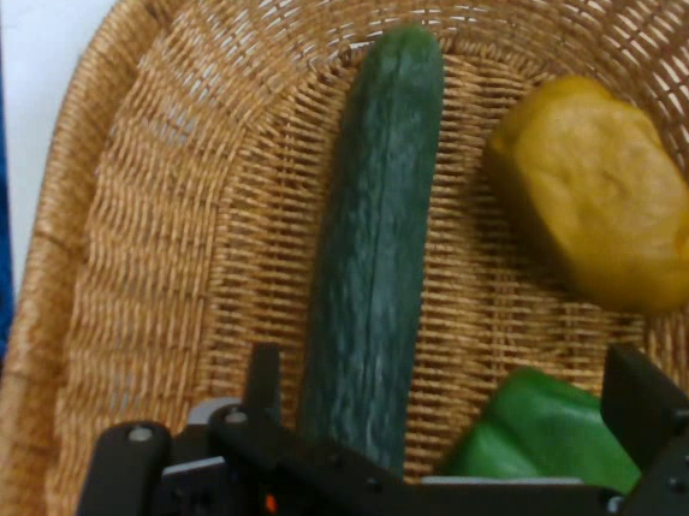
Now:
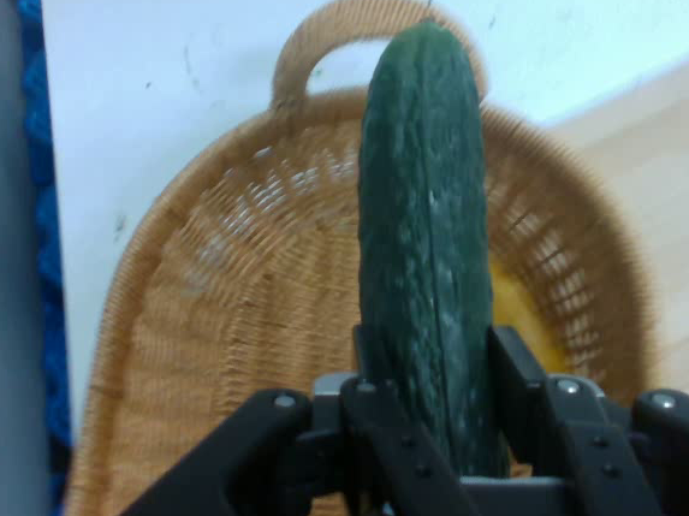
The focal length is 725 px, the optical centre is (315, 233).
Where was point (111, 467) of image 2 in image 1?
[66, 353]
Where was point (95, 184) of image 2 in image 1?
[47, 16]
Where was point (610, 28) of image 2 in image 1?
out of view
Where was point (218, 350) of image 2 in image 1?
[213, 215]
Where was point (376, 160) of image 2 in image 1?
moved
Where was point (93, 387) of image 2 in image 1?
[41, 234]
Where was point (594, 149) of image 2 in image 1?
out of view
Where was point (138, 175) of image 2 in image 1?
[104, 4]
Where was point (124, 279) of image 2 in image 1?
[85, 93]
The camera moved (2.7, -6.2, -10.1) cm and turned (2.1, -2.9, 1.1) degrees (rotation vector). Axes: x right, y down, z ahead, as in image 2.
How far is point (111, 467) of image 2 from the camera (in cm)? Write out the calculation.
Match in image 1: (66, 353)
Lens distortion: small
Without the rotation = (66, 353) rotated by (-2.1, 2.9, -1.1) degrees = (107, 383)
Parallax in y = 383 − 467 = -84 px
Pixels from centre = 383 − 233 = 150 px
Depth = (focal length × move down − pixels from centre × move ahead) / parallax = (725 × (-6.2) − 150 × (-10.1)) / (-84) = (-4495 − (-1515)) / (-84) = -2980 / (-84) = 35.5 cm
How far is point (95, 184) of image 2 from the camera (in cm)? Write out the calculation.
Match in image 1: (47, 16)
Lens distortion: small
Without the rotation = (47, 16) rotated by (-2.1, 2.9, -1.1) degrees = (87, 53)
Parallax in y = 53 − 184 = -131 px
Pixels from centre = 53 − 233 = -180 px
Depth = (focal length × move down − pixels from centre × move ahead) / parallax = (725 × (-6.2) − (-180) × (-10.1)) / (-131) = (-4495 − 1818) / (-131) = -6313 / (-131) = 48.2 cm
